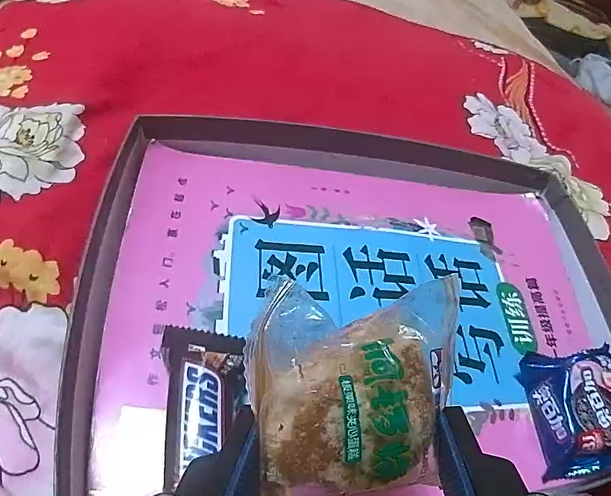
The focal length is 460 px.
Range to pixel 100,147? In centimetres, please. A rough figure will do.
Approx. 27 centimetres.
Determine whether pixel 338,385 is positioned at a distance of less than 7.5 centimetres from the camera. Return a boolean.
False
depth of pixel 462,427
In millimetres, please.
Approx. 98 millimetres.
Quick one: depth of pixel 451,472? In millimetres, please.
Approx. 89 millimetres.
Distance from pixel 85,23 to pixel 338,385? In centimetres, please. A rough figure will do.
Approx. 44 centimetres.
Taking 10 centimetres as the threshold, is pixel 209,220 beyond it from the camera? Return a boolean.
True
